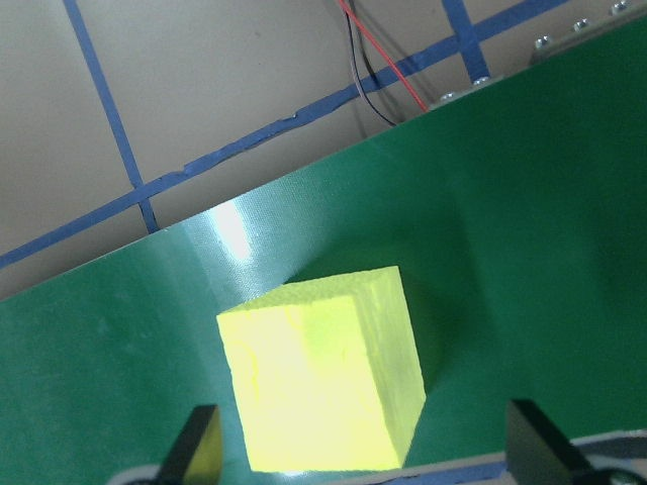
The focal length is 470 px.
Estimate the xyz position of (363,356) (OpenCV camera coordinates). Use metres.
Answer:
(0.011, 0.034, 0.139)

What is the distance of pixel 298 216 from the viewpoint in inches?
8.82

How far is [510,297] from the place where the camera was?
0.640 feet

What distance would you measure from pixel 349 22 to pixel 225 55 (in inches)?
3.26

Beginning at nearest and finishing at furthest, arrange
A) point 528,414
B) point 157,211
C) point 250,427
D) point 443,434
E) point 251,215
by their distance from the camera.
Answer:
point 528,414
point 250,427
point 443,434
point 251,215
point 157,211

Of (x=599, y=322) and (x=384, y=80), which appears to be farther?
(x=384, y=80)

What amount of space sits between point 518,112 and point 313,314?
0.116m

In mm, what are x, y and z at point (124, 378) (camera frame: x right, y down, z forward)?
(-118, 80, 273)

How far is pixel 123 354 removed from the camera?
271 mm

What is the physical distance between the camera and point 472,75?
252 mm

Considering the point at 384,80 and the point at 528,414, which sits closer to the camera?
the point at 528,414

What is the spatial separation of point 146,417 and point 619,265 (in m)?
0.252

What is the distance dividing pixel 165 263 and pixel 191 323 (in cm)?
3.6

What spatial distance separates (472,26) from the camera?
0.817 feet

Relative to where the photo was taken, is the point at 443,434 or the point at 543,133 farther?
the point at 443,434

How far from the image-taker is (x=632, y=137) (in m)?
0.174

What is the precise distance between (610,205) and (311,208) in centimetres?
12.3

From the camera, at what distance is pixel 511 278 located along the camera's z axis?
7.64 inches

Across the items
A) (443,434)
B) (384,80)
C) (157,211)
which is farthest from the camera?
(157,211)

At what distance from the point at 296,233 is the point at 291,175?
0.092 ft

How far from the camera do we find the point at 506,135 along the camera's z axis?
188 mm

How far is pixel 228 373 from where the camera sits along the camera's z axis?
9.77 inches

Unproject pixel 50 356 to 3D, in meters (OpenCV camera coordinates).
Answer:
(-0.173, 0.071, 0.291)
